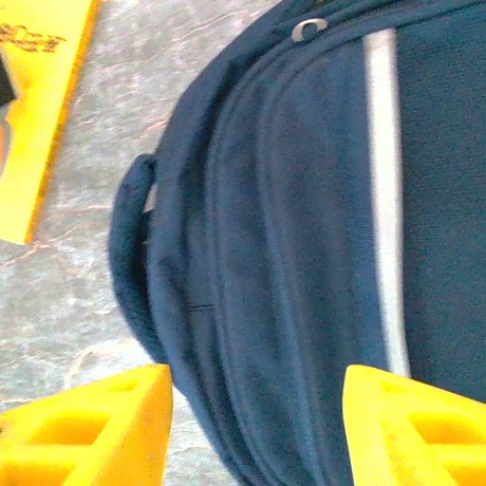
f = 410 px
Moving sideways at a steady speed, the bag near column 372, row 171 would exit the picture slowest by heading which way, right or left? Left.
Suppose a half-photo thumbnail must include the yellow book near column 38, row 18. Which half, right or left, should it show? Left.
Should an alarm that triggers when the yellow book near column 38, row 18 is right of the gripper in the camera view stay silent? Yes.
